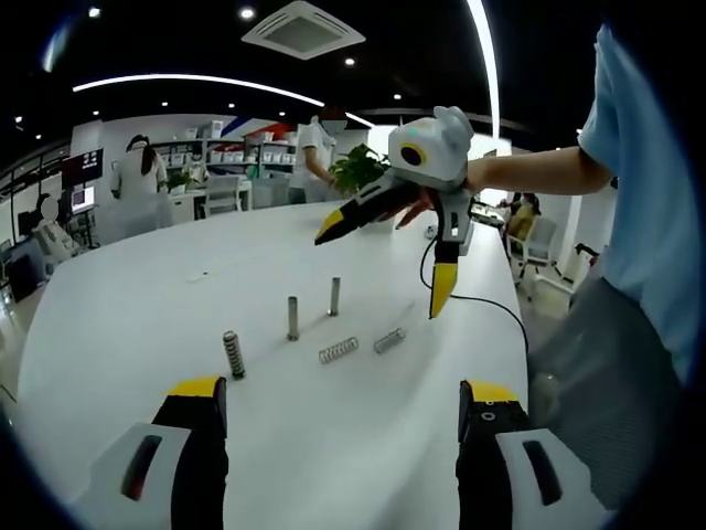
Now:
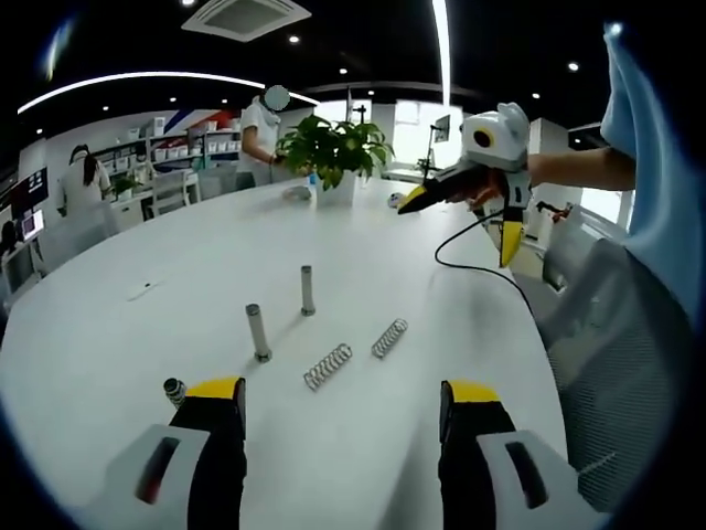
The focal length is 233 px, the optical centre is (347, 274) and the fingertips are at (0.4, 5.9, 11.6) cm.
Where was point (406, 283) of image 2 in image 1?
[417, 302]
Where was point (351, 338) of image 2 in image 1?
[360, 334]
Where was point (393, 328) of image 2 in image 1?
[394, 334]
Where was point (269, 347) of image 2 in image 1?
[298, 331]
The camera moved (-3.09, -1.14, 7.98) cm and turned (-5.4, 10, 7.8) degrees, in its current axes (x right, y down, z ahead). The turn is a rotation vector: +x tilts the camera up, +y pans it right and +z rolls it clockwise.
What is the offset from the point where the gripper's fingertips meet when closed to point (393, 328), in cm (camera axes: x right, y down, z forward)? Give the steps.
Same point in image 1: (394, 334)
Lens distortion: small
With the camera's turn undone = (394, 334) rotated by (5.4, -10, -7.8) degrees = (358, 306)
Disparity in x = 358 - 393 = -35 px
Pixels from centre = 358 - 347 = 11 px
Depth = (focal length × move right - pixels from centre × move ahead) / disparity = (233 × (-3.09) - 11 × 7.98) / (-35) = (-719.97 - 87.78) / (-35) = -807.75 / (-35) = 23.1 cm
Right of the camera ≈ 4.7 cm
Down from the camera ≈ 5.5 cm
From the fingertips = (right, down, depth) - fingertips = (4.7, 5.5, 23.1) - (0.4, 5.9, 11.6) = (4.3, -0.4, 11.5) cm
Between the fingers? no
